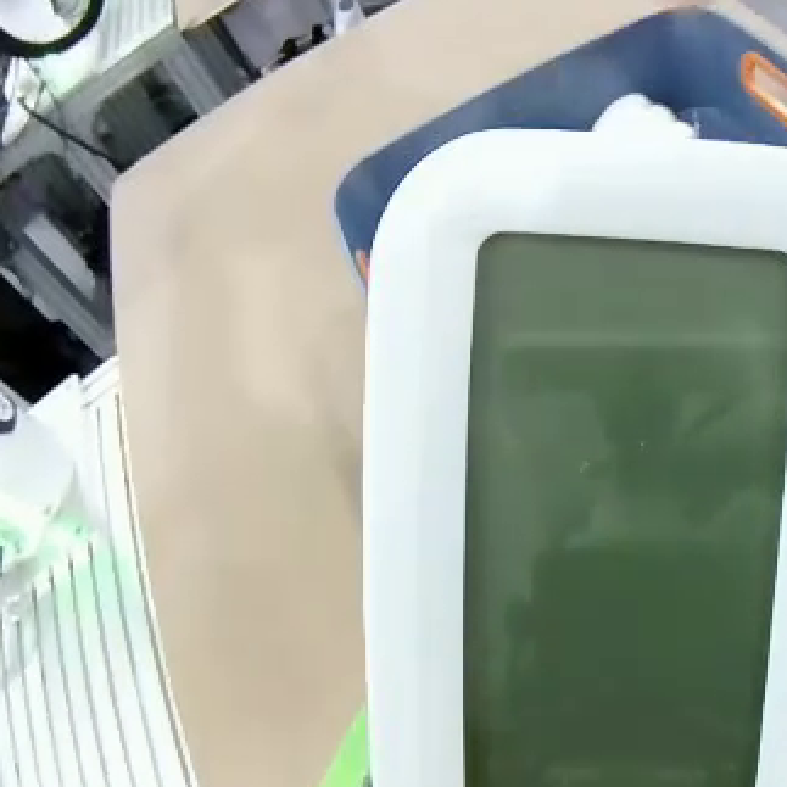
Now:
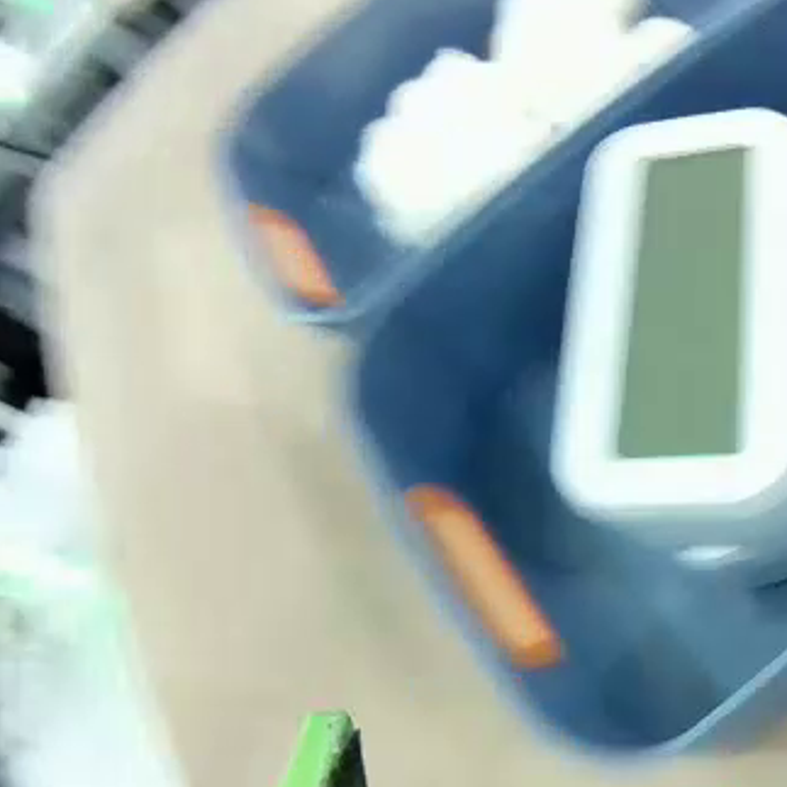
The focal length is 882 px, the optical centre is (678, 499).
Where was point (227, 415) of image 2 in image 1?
[283, 419]
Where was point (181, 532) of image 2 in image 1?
[223, 511]
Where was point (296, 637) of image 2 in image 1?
[325, 614]
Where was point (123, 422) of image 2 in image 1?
[174, 406]
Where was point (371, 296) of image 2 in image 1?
hidden
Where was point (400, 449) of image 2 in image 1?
hidden
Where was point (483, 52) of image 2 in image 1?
hidden
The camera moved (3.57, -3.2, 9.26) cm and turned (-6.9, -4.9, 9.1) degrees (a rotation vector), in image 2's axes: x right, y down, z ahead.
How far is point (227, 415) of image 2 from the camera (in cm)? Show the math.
In image 1: (283, 419)
Lens distortion: too large to triangulate
Depth ≈ 46.5 cm
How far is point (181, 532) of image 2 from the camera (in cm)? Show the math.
In image 1: (223, 511)
Lens distortion: too large to triangulate
Depth ≈ 45.1 cm
